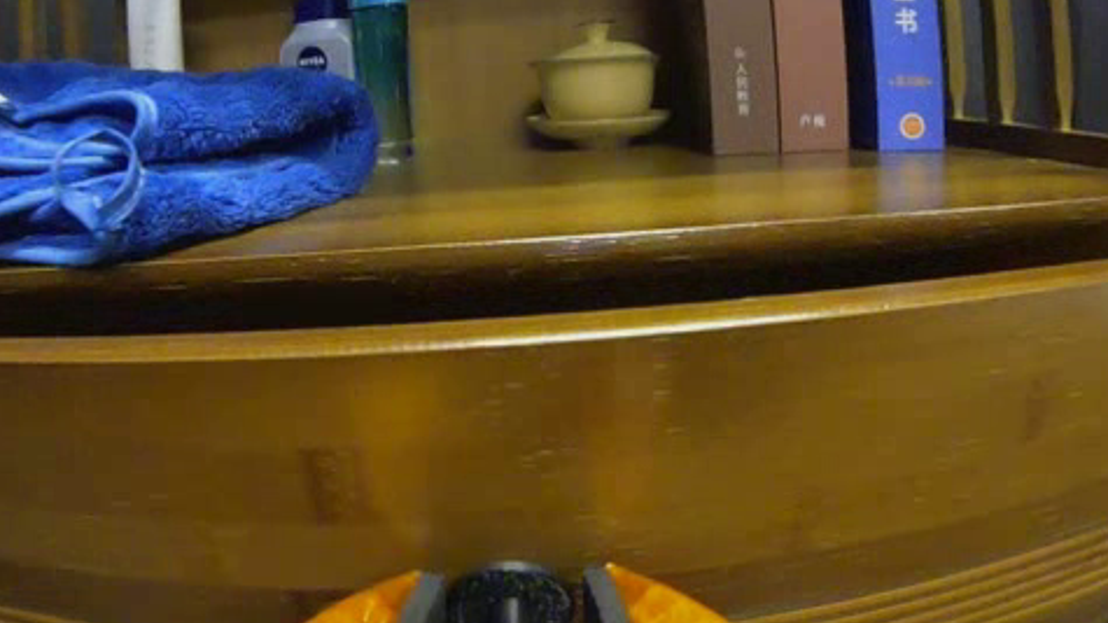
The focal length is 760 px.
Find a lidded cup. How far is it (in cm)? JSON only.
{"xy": [598, 85], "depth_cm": 44.0}
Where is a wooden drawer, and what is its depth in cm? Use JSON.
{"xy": [505, 453], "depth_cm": 13.5}
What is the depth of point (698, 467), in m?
0.137
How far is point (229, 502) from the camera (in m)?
0.136
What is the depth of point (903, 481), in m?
0.140
